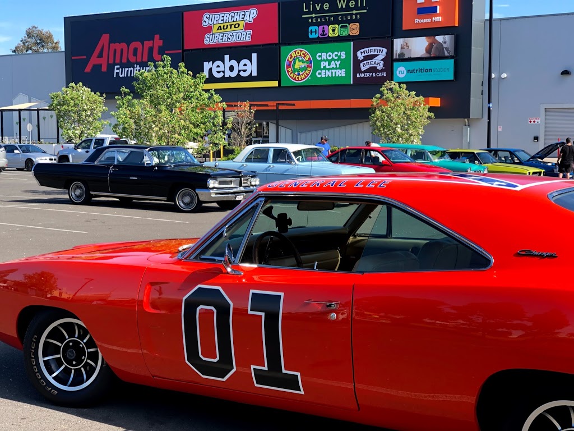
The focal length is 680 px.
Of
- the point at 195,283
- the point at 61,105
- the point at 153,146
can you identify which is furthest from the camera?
the point at 61,105

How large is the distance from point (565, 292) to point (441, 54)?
40089 millimetres

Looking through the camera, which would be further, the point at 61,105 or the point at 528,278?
the point at 61,105

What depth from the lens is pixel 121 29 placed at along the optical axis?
169ft

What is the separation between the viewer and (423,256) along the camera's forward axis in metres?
3.39

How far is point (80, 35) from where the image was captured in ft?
175

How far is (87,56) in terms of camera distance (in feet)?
174

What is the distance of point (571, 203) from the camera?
3248 millimetres

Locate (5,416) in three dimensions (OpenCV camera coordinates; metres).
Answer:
(-1.72, 1.23, 4.15)

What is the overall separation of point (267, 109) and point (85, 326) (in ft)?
140

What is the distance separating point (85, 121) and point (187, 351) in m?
40.7

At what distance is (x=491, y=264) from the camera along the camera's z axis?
3043 mm

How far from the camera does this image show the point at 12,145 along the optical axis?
124ft

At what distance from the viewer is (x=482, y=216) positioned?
3158 millimetres

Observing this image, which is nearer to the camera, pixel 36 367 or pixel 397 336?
pixel 397 336

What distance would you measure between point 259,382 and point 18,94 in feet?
207

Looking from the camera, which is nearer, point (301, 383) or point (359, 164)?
point (301, 383)

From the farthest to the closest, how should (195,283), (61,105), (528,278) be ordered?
(61,105) > (195,283) > (528,278)

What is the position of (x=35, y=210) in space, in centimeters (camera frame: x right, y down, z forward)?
(-633, -13, 1705)

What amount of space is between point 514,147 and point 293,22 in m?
16.5

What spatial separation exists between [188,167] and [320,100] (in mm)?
28164

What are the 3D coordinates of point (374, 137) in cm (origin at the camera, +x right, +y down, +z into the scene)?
(564, -506, 4391)

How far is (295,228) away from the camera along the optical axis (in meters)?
4.66
